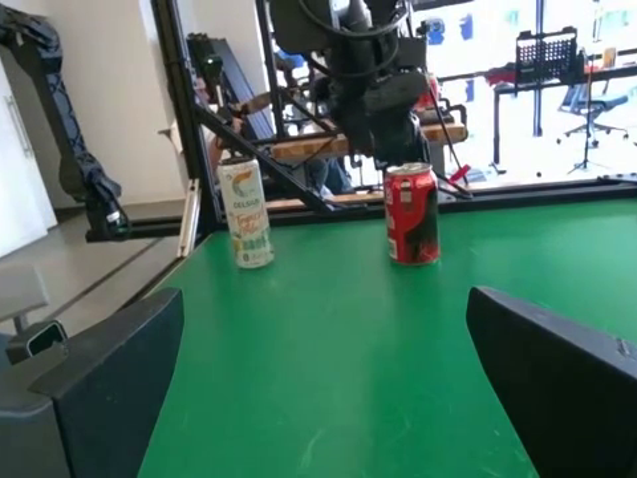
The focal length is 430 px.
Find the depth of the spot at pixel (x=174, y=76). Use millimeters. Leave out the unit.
694
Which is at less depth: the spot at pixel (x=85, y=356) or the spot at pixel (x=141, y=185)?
spot at pixel (x=85, y=356)
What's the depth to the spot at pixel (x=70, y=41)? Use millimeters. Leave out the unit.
3802
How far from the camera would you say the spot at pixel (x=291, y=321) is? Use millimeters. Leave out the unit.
482
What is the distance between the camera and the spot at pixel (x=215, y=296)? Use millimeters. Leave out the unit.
563
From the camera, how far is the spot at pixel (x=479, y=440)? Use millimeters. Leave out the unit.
298
